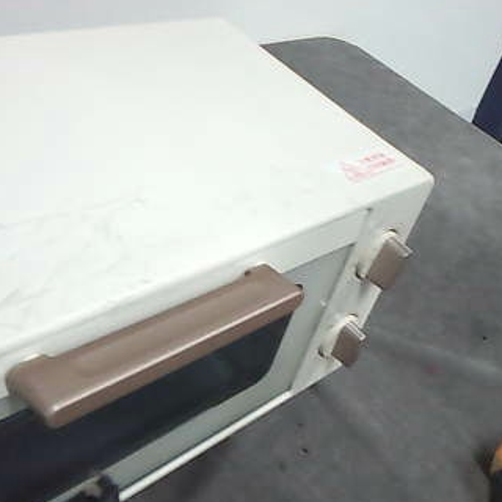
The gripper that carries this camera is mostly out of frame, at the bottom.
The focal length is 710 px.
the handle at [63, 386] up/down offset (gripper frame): Down 1.7in.
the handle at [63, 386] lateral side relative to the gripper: Left.
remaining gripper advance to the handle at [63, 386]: 5.3in.
